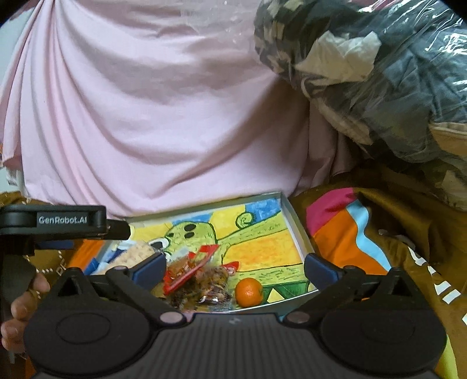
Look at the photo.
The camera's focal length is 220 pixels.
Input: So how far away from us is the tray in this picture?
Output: 31.8 cm
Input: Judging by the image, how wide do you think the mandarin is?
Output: 3.2 cm
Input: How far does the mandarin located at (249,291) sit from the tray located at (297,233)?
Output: 13.6 cm
